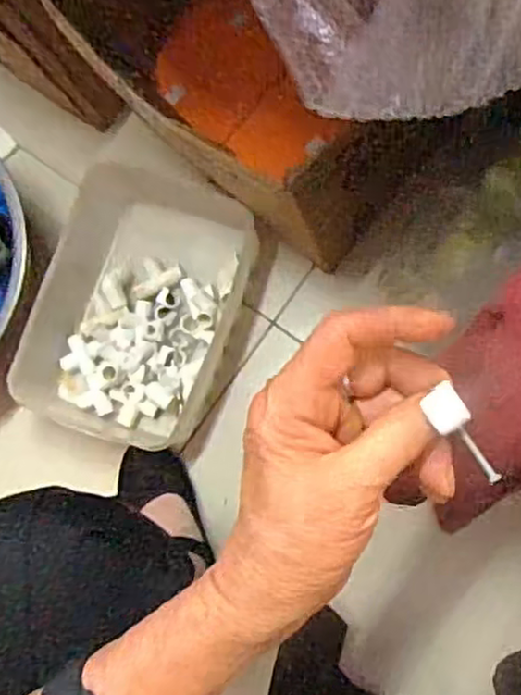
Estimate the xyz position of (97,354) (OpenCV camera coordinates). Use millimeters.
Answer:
(-181, 12, 827)

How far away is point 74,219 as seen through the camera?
82.0 cm

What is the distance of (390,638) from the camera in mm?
720

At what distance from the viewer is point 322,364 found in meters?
0.255

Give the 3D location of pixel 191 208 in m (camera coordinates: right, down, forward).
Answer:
(-0.084, -0.178, 0.929)

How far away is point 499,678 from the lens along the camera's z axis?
0.561 m

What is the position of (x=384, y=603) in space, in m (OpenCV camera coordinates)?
(0.138, 0.283, 0.728)

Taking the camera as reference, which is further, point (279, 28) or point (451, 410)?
point (279, 28)

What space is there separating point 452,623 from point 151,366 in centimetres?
44.4

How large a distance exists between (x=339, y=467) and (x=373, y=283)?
522mm

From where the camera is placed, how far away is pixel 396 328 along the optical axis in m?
0.254

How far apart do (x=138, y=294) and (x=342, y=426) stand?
0.588m

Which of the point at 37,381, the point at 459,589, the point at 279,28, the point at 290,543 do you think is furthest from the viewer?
the point at 37,381

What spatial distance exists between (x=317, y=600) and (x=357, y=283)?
0.538m

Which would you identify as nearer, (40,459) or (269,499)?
(269,499)

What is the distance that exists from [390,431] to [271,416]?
0.045 m

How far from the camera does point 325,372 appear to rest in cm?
25.6

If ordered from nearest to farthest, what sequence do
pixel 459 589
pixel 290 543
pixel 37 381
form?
1. pixel 290 543
2. pixel 459 589
3. pixel 37 381

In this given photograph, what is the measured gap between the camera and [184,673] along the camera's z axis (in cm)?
26.6

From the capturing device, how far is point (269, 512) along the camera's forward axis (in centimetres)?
25.1

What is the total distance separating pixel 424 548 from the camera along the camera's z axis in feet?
2.407

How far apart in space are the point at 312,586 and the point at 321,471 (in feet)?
0.146

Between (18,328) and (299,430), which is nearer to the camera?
(299,430)
